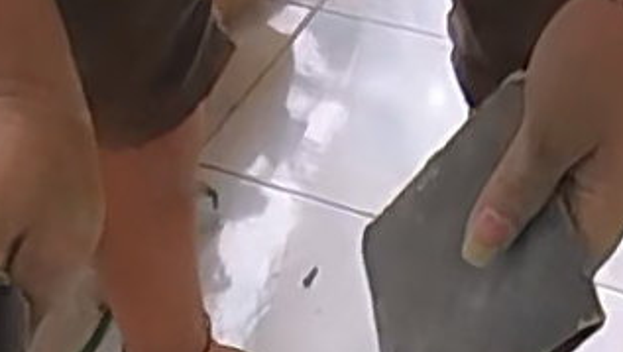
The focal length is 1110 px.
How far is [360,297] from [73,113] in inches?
22.78

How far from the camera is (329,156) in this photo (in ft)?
4.207

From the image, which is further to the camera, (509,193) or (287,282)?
(287,282)

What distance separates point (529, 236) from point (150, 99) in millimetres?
278

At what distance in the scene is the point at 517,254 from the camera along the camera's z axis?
41.7cm

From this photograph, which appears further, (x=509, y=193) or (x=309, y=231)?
(x=309, y=231)

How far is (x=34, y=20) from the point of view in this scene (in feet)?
1.344

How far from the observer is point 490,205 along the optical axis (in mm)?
417

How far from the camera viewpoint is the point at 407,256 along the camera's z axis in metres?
0.482

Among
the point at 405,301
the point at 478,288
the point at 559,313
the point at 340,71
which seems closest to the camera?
the point at 559,313

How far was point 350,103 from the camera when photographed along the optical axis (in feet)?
4.213

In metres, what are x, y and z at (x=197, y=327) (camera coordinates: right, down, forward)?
(-0.084, 0.112, 0.820)

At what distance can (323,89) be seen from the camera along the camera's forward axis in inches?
51.63

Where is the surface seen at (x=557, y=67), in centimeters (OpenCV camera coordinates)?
(8.7, -3.8, 39.9)

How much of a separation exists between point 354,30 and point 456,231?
0.881 metres

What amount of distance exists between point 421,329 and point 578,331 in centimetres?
9.1

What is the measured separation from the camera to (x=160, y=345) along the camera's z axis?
80.3 centimetres

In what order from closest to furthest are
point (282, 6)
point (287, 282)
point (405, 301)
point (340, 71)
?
point (405, 301) → point (287, 282) → point (340, 71) → point (282, 6)

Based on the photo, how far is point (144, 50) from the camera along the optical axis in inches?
23.60

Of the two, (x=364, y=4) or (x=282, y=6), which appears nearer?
(x=364, y=4)

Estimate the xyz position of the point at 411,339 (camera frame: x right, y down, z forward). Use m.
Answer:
(0.041, 0.067, 0.456)

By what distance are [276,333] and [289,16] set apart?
2.128 ft

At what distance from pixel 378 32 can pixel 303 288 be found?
1.407ft
